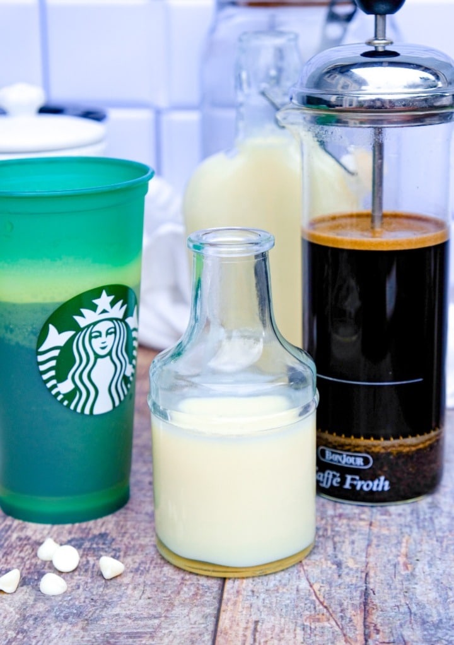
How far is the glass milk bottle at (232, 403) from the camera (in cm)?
77.0
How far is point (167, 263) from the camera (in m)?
1.034
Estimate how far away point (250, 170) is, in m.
0.911
